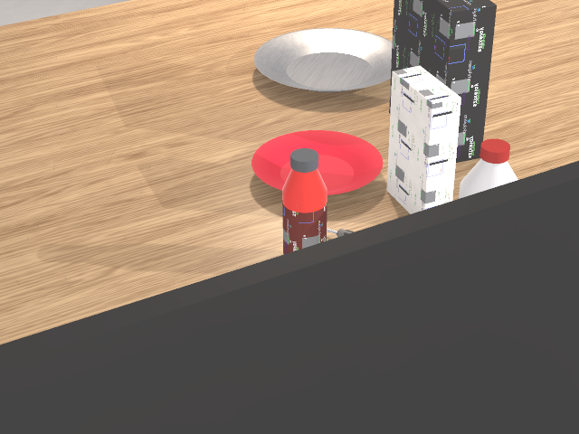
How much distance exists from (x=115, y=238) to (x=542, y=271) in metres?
0.589

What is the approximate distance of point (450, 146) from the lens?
3.975 feet

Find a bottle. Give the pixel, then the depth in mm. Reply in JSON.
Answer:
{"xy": [304, 202], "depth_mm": 1126}

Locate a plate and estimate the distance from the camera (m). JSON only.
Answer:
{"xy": [326, 59], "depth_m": 1.660}

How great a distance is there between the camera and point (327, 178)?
135.1cm

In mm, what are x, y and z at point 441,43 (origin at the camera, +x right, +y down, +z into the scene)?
(189, -216, 1310)

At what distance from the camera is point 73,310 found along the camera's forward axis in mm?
1132

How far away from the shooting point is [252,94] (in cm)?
156.7

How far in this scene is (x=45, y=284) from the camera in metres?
1.173

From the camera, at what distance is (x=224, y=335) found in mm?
689

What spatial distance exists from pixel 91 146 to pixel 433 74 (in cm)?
47.3

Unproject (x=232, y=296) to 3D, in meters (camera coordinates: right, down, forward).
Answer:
(-0.036, 0.051, 0.676)

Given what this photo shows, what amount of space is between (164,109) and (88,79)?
0.547 ft

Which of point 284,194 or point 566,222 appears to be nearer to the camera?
point 566,222

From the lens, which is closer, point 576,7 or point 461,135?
point 461,135

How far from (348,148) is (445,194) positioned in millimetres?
197

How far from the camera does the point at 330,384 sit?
764 millimetres

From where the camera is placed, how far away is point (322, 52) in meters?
1.681
